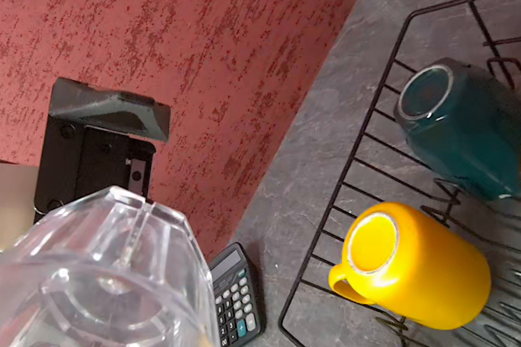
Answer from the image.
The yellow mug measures 3 inches across.
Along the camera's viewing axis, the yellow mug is 12 inches out.
